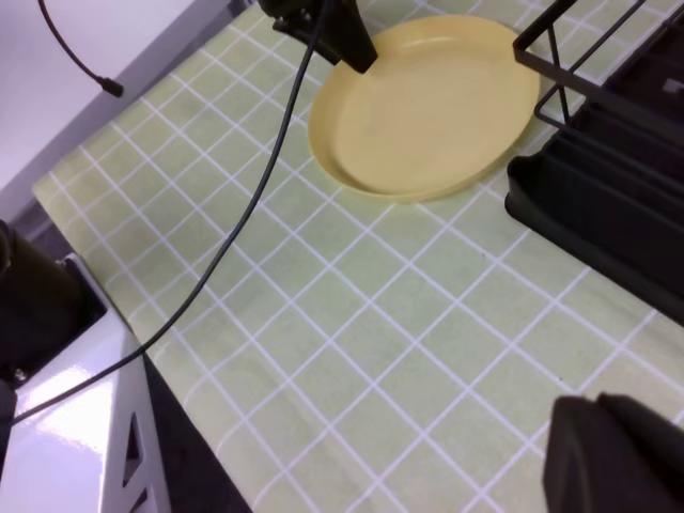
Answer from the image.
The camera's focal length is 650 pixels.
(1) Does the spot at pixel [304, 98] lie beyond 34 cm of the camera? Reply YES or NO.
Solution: YES
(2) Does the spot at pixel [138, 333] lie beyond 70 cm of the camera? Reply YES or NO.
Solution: NO
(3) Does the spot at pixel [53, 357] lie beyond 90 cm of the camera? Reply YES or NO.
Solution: NO
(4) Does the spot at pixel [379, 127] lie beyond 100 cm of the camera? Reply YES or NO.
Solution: NO
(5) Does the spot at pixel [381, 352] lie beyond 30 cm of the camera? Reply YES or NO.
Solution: YES
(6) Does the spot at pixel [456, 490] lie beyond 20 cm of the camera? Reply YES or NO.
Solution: YES
